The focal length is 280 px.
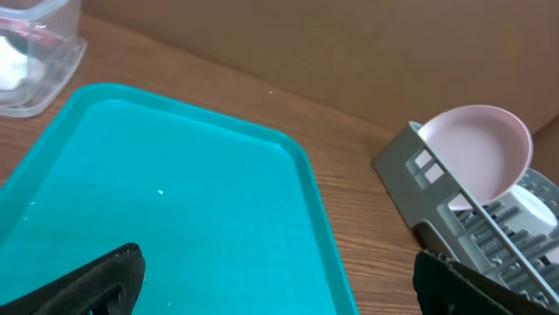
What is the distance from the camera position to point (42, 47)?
0.887 ft

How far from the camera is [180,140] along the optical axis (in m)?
0.346

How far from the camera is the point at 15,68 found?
26.5cm

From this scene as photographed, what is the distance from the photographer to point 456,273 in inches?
2.93

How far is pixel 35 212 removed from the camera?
0.706 feet

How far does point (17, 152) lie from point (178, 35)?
0.355 m

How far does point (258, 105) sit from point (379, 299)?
350 millimetres

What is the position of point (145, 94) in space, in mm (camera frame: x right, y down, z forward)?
(-171, -80, 357)

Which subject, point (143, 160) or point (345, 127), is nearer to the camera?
point (143, 160)

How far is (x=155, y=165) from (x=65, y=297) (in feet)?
0.837

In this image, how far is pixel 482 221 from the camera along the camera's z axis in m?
0.366

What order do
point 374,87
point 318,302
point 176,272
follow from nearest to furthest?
point 176,272 → point 318,302 → point 374,87

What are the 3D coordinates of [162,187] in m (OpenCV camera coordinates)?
(-0.119, 0.029, 0.286)

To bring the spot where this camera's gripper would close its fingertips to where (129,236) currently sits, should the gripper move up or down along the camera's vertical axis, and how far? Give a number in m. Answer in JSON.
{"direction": "down", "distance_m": 0.032}

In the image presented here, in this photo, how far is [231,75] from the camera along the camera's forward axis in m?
0.540

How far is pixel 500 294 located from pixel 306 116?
51.1 cm

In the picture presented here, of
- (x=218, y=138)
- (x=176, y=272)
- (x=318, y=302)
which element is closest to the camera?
(x=176, y=272)

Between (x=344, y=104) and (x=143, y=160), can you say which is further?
(x=344, y=104)

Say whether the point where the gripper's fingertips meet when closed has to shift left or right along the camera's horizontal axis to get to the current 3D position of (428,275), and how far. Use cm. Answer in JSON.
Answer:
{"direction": "right", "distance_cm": 4.7}

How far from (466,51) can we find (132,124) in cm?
69.0

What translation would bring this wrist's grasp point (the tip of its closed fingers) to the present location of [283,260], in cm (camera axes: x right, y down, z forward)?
(0.4, 7.0, 19.4)

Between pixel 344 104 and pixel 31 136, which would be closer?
pixel 31 136

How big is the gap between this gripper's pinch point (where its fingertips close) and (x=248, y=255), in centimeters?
19.2

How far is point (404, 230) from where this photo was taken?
1.418 ft

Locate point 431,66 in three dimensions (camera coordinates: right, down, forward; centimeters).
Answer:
(34.3, -21.1, 64.3)

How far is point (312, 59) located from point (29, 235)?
1.731 ft

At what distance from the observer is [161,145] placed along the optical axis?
0.325 meters
